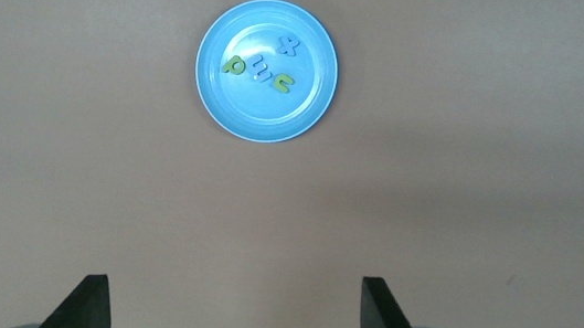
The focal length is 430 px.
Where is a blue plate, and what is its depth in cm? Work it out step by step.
Pixel: (266, 60)
Opposite edges: (216, 20), (316, 120)
Span in pixels = √((316 − 216)² + (120 − 20)²) = 141 px
Physical span ≈ 19.8 cm
Distance from the camera = focal length × physical span / span in pixels = 430 × 19.8 / 141 = 60.4 cm
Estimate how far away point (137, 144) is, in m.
0.65
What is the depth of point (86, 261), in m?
0.68
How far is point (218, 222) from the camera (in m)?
0.66
